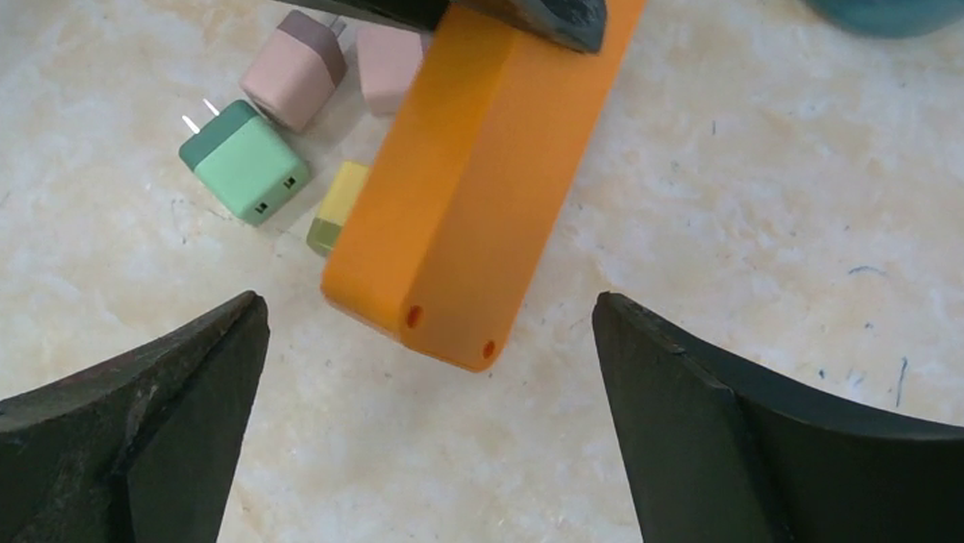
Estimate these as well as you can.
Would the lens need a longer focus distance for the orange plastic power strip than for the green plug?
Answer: No.
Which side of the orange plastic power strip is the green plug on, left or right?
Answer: Left.
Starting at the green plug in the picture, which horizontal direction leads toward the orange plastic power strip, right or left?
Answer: Right.
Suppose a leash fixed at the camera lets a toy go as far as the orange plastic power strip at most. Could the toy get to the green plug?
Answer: No.
